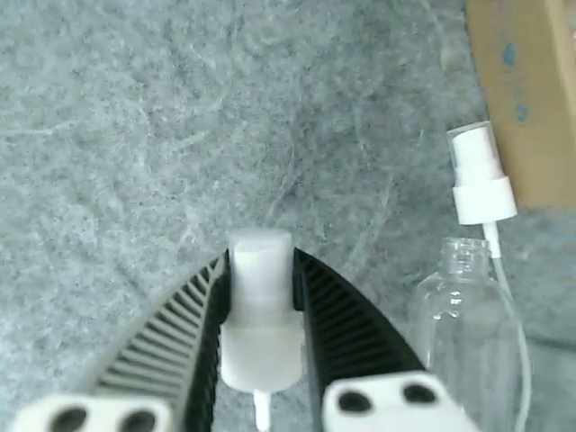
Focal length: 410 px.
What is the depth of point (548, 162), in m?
0.15
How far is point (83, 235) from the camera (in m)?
0.18
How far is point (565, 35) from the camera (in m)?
0.13
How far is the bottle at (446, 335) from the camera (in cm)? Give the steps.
Actual size ≈ 4.9 cm
Endpoints: (408, 337), (516, 334)
Size in pixels = √((516 − 408)² + (337 − 334)²) = 108 px
Distance from the camera = focal length × actual size ÷ size in pixels = 410 × 4.9 ÷ 108 = 18.6 cm
